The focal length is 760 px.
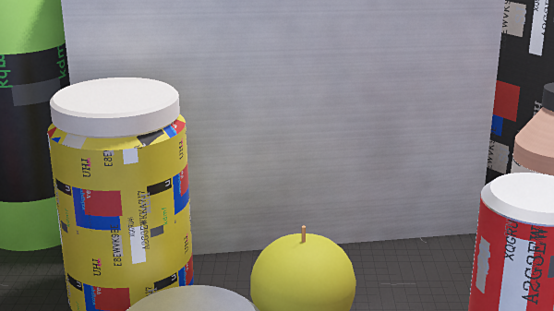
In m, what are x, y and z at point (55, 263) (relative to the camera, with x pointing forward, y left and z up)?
(0.561, 0.159, -0.078)

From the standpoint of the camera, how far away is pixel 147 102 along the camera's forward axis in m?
0.446

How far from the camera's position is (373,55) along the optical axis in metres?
0.529

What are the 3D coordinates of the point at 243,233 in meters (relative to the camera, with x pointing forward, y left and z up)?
(0.569, 0.025, -0.059)

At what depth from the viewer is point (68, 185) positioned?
449mm

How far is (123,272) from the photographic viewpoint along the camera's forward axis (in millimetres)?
462

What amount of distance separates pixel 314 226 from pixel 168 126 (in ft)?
0.550

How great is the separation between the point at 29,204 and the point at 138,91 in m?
0.156

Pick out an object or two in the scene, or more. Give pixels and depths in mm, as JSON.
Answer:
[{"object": "jar", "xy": [120, 193], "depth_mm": 443}]

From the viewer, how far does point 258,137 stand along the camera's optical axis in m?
0.541

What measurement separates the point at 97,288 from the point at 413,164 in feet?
0.800

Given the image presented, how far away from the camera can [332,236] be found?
580 millimetres

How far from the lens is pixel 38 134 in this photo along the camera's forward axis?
54.9cm

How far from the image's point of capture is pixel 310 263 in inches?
17.58
